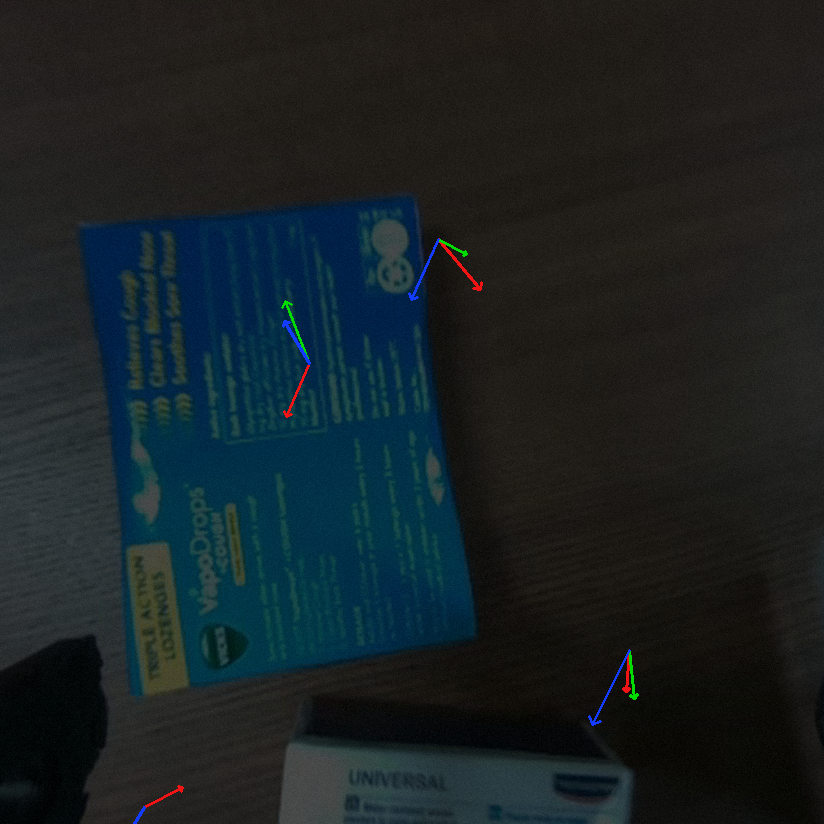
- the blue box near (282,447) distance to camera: 0.179 m.
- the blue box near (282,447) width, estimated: 0.078 m.
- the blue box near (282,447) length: 0.110 m.
